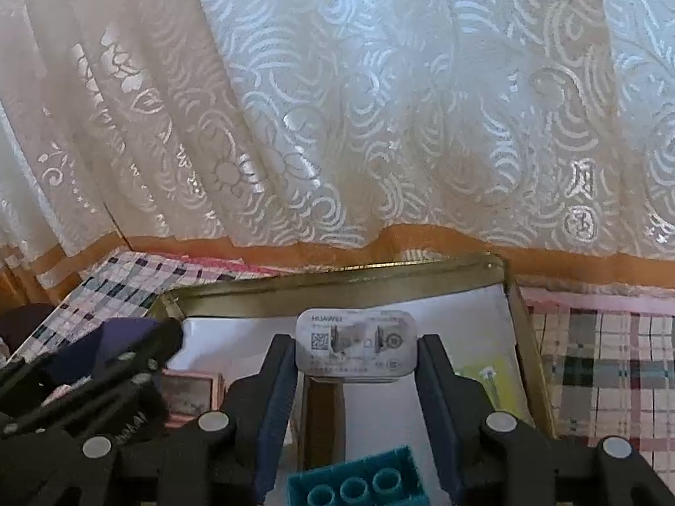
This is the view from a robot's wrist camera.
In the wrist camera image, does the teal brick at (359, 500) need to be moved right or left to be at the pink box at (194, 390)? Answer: left
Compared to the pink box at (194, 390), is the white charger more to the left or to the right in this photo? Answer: right
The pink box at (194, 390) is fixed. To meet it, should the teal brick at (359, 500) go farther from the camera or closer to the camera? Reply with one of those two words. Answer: farther
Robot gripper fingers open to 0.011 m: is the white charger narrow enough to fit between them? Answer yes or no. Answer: no
